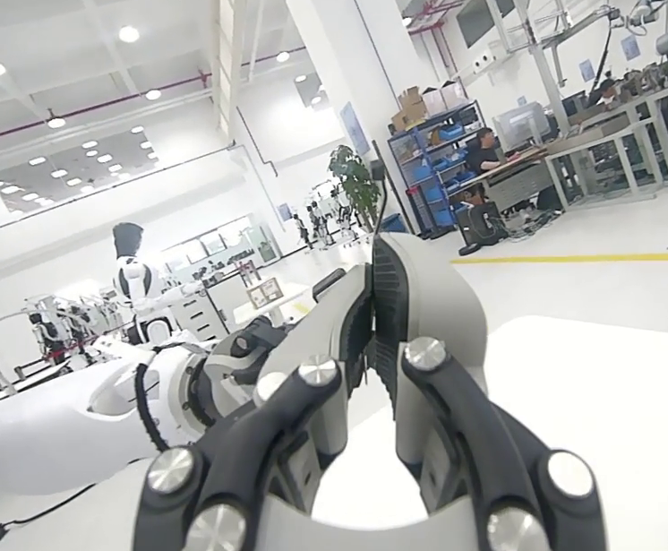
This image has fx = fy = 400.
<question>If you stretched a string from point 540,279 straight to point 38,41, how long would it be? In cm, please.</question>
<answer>673 cm</answer>
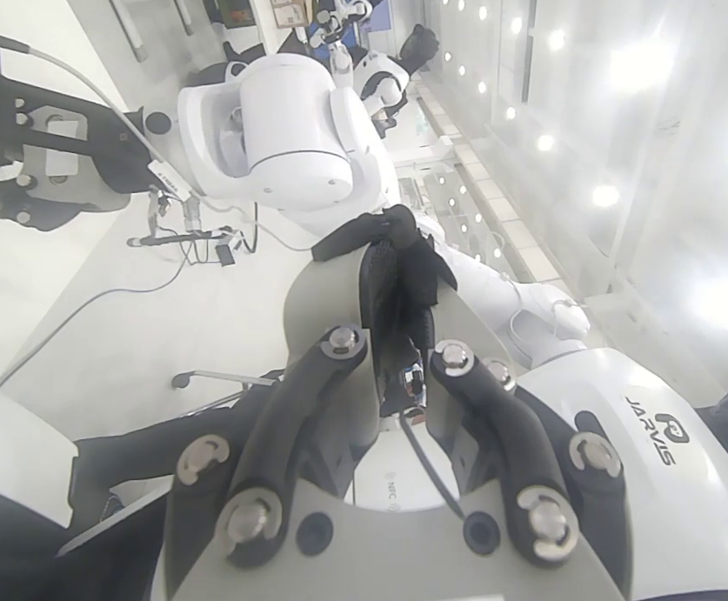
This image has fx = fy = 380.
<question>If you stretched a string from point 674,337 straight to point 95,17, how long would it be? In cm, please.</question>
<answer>530 cm</answer>
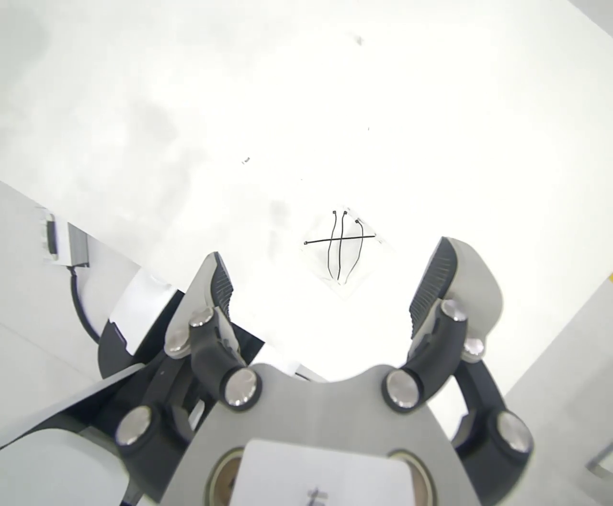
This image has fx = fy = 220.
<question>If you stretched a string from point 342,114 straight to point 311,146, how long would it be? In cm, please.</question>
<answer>6 cm</answer>
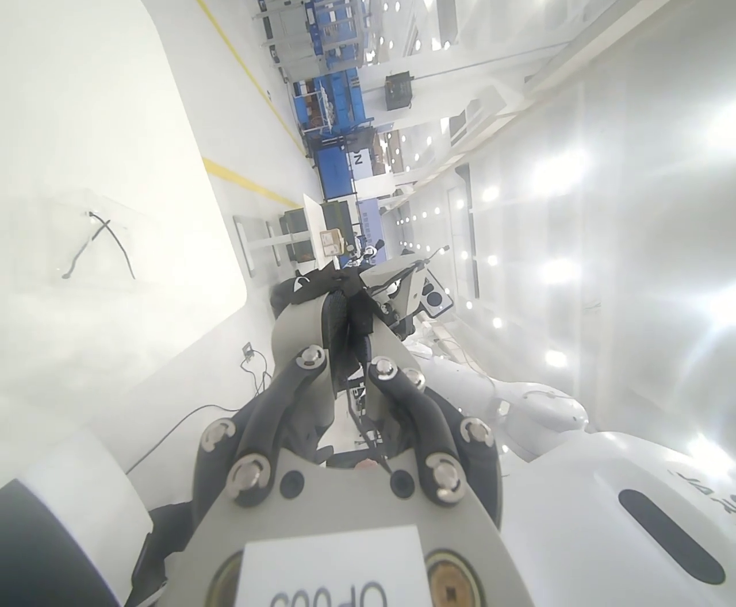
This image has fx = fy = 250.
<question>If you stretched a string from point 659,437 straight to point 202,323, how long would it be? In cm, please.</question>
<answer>491 cm</answer>
